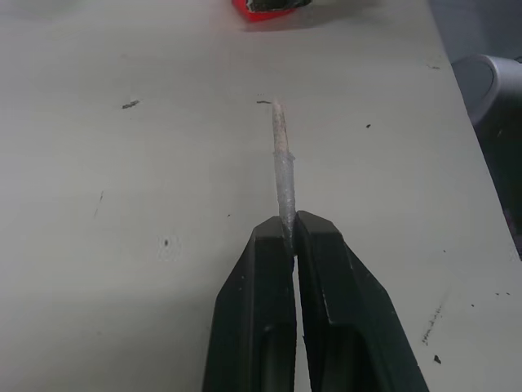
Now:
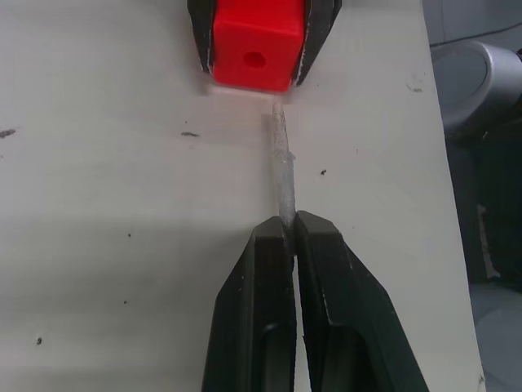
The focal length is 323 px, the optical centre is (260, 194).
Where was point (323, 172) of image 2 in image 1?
[368, 124]
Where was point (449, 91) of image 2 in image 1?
hidden
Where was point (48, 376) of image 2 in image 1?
[174, 265]
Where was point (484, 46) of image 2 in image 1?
[488, 57]
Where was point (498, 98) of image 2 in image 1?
[508, 98]
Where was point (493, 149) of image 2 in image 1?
[510, 144]
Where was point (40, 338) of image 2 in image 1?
[165, 240]
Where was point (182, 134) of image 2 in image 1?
[257, 102]
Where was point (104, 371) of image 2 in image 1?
[215, 263]
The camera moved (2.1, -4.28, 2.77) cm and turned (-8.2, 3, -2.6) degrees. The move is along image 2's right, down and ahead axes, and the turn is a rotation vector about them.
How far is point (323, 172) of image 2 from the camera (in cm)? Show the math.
In image 1: (368, 124)
Lens distortion: small
Corrected for the turn = (368, 124) rotated by (8.2, -3, 2.6) degrees = (358, 80)
Parallax in y = 80 - 172 = -92 px
Pixels from centre = 80 - 194 = -114 px
Depth = (focal length * move down - pixels from centre * move ahead) / parallax = (323 * (-4.28) - (-114) * 2.77) / (-92) = (-1382.44 - (-315.78)) / (-92) = -1066.66 / (-92) = 11.6 cm
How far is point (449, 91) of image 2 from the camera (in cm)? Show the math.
In image 1: hidden, so can't triangulate
Estimated depth: about 30.2 cm
